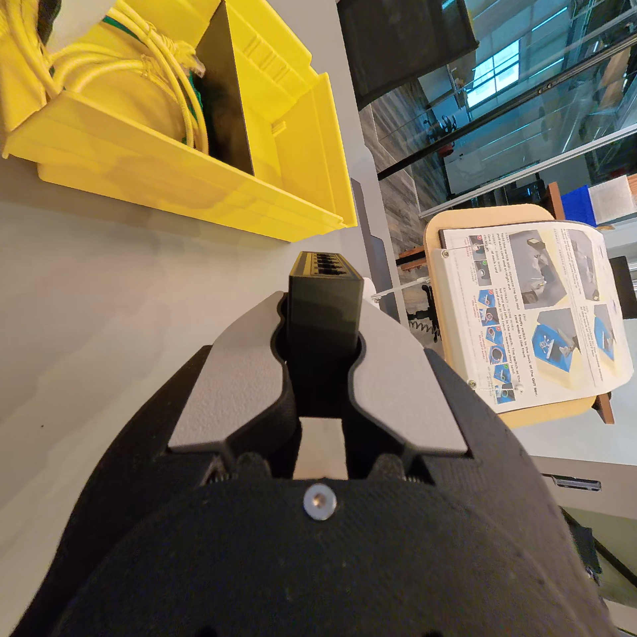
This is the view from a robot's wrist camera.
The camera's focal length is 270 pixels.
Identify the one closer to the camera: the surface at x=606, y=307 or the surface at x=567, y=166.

The surface at x=606, y=307 is closer.

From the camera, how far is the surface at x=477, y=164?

Estimated at 194.7 in.

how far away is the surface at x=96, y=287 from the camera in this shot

Depth: 8.0 in.

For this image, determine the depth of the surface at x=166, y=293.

Roughly 9.6 in from the viewpoint.

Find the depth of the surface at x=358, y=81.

The depth is 39.7 in.

